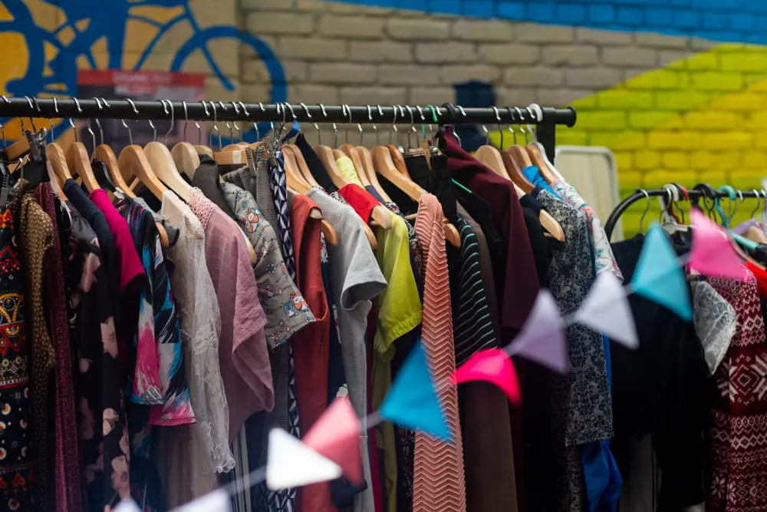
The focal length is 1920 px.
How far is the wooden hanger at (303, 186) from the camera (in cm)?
516.1
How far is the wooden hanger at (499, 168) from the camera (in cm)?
527.6
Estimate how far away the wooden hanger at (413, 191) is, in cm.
523.3
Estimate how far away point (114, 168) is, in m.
5.131
